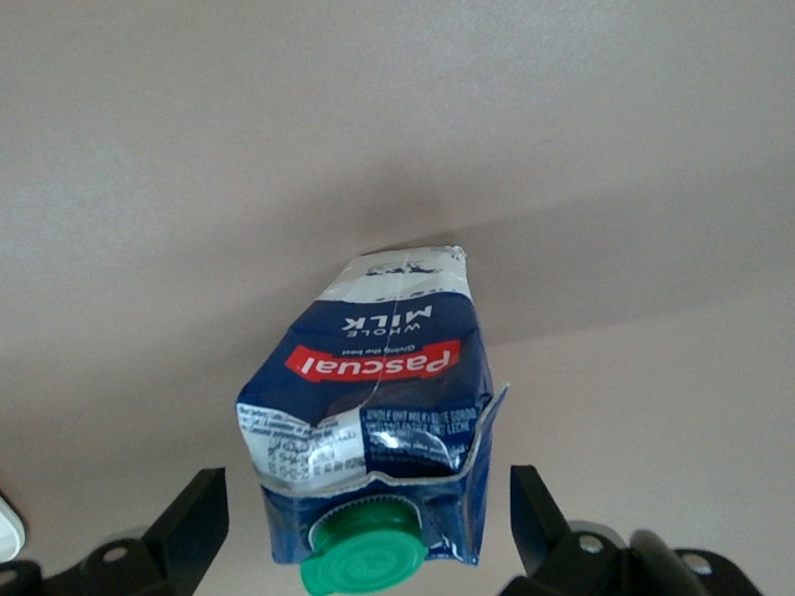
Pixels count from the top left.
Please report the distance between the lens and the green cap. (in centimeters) 12.7cm.
